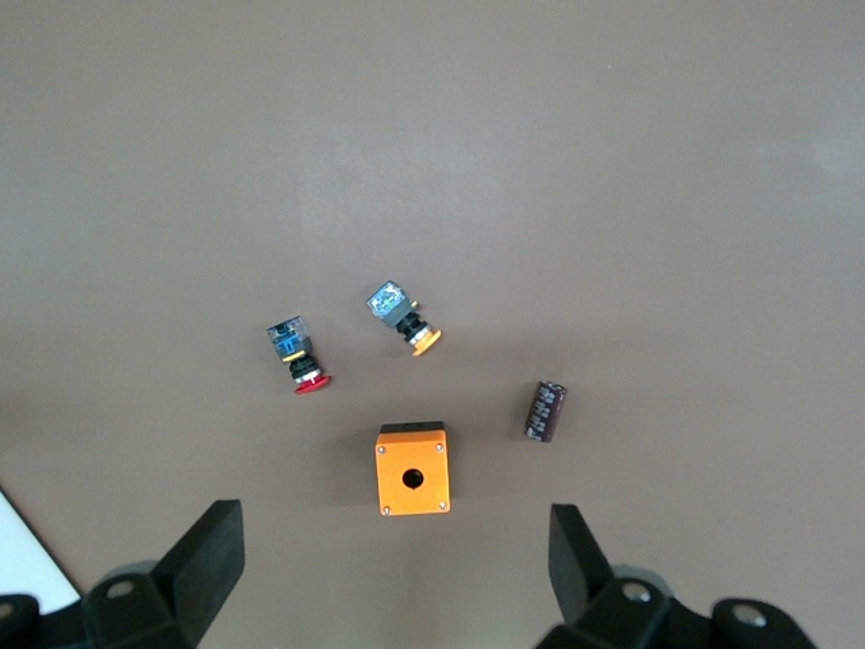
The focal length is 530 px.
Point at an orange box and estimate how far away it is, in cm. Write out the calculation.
Position in the image: (410, 449)
Endpoints: (409, 424), (414, 513)
Size in pixels = sqrt((414 - 409)**2 + (513 - 424)**2) = 89 px
Actual size ~ 9.2 cm
Distance = focal length * actual size / size in pixels = 530 * 9.2 / 89 = 54.8 cm
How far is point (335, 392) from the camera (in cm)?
58.1
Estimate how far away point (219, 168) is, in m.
0.543
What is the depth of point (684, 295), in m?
0.571
